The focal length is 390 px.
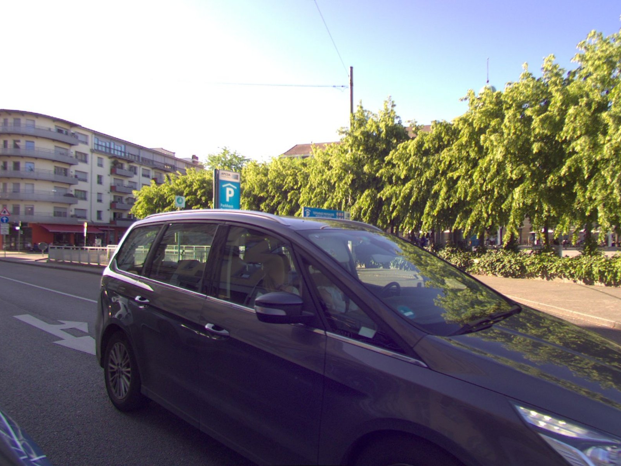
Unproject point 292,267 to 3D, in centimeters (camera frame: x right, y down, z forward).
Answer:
(-21, 38, 433)

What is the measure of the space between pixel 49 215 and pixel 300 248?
206 feet

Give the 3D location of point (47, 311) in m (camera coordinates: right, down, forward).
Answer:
(-5.55, 1.60, 8.21)

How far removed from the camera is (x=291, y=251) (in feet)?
7.84

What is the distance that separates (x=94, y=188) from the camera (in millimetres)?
61636

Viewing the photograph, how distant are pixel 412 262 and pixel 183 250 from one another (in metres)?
1.85

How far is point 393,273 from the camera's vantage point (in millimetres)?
3407

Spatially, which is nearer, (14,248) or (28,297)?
(28,297)

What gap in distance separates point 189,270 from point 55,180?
2388 inches

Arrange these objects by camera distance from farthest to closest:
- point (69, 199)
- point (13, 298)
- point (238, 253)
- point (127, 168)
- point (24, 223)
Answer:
point (127, 168), point (69, 199), point (24, 223), point (13, 298), point (238, 253)

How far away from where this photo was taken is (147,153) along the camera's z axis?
7323 cm

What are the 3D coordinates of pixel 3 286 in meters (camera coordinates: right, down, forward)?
(-10.42, 1.76, 13.25)

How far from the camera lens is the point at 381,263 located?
342 cm

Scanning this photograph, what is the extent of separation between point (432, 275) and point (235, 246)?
1.64 meters

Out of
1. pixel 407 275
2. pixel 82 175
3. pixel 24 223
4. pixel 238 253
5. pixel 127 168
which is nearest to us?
pixel 238 253

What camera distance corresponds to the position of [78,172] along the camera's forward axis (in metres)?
58.7

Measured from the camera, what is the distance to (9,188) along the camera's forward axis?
5171cm

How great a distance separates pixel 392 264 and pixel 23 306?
9283mm

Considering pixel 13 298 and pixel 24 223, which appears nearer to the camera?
pixel 13 298

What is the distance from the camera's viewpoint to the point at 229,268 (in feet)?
13.9

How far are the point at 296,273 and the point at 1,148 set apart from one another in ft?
210

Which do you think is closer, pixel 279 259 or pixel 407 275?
pixel 407 275

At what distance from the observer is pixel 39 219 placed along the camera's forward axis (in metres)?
52.1
